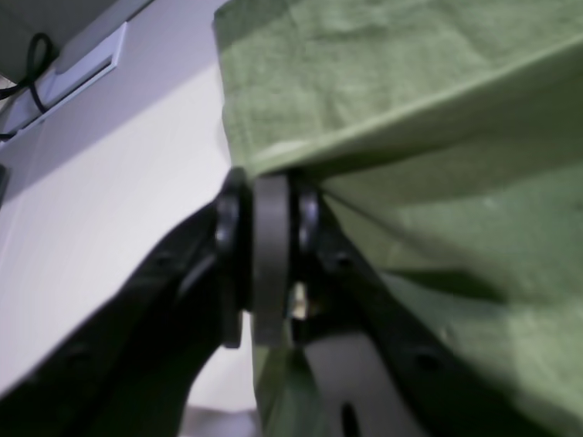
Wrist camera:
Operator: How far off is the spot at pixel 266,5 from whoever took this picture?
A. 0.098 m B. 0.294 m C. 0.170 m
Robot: B
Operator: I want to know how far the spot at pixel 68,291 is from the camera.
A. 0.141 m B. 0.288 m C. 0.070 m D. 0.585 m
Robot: B
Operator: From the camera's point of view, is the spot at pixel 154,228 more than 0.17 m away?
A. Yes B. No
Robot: A
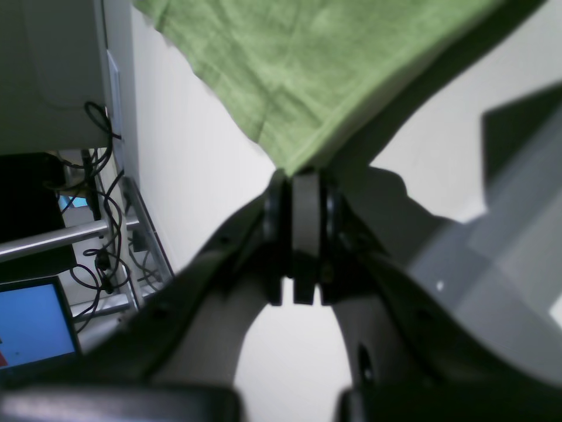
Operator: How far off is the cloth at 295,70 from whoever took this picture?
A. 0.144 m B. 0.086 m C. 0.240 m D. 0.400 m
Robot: A
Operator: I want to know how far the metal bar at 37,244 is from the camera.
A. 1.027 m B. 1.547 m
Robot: A
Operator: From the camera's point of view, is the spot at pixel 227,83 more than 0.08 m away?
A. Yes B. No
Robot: A
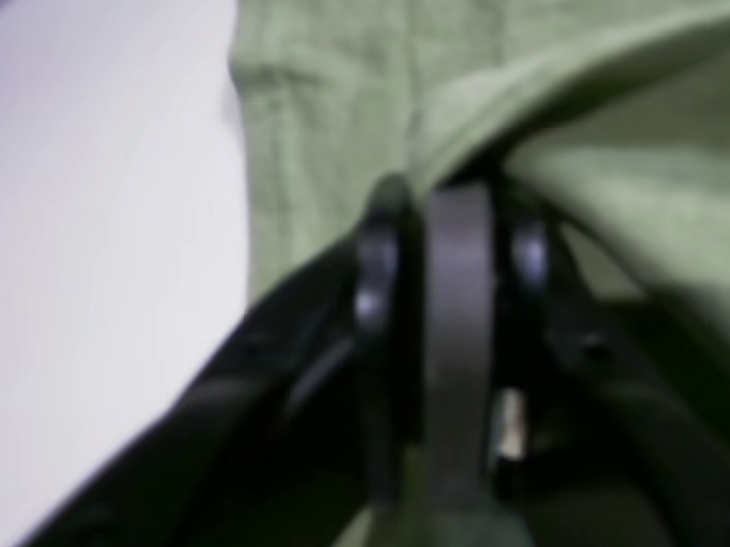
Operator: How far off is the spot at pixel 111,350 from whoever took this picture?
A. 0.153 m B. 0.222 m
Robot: B
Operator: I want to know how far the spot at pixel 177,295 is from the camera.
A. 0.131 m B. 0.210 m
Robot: B
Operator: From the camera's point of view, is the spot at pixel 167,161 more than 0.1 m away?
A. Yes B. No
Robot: A
